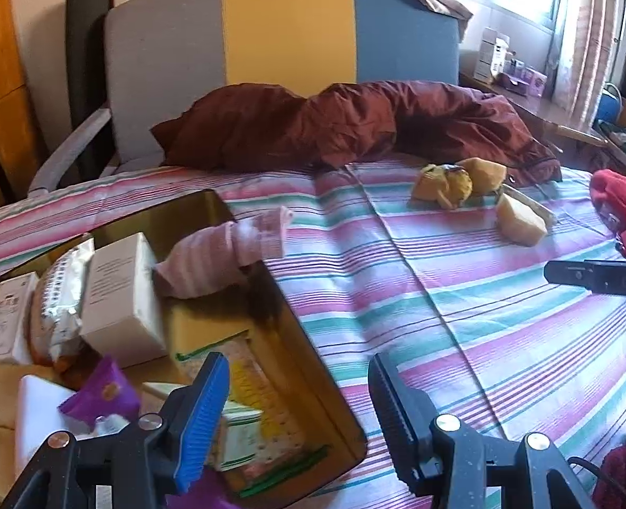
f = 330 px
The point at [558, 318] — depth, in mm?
269 millimeters

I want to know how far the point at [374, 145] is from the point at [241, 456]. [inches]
16.2 inches

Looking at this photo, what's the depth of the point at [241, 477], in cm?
15.1 centimeters

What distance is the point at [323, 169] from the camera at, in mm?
433 millimeters

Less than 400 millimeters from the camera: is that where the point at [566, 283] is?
yes

